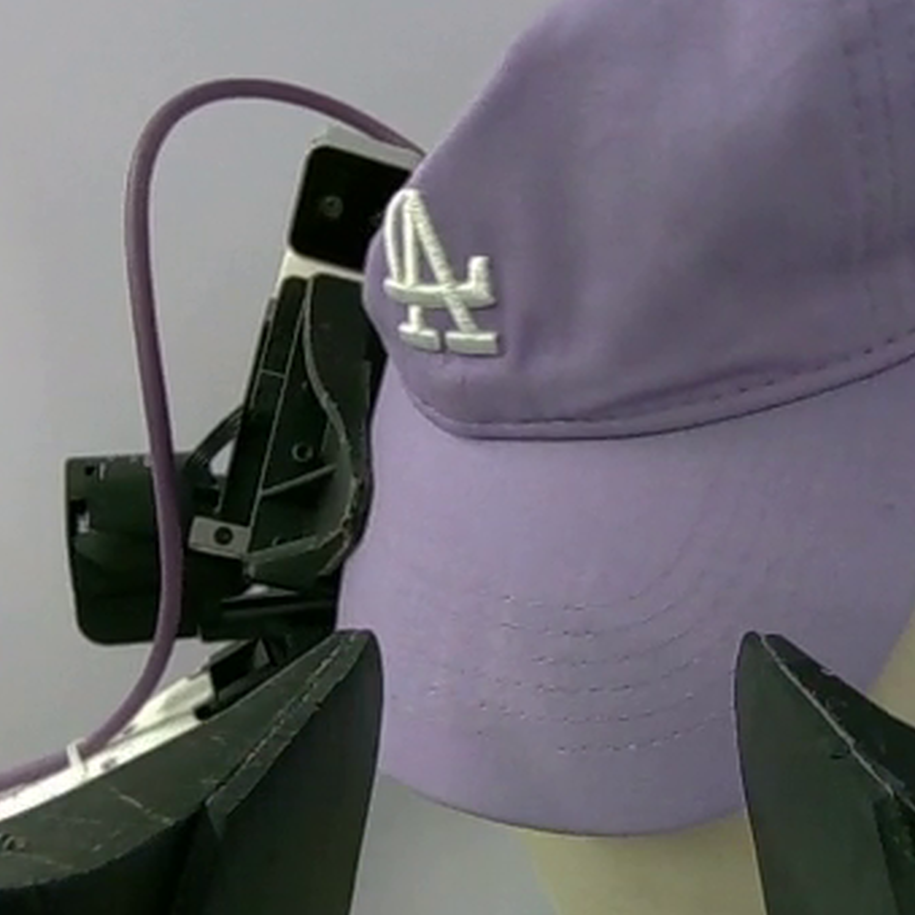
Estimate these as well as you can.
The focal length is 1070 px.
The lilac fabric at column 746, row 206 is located 3 inches from the end effector's fingertips.
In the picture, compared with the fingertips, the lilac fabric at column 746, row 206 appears higher.
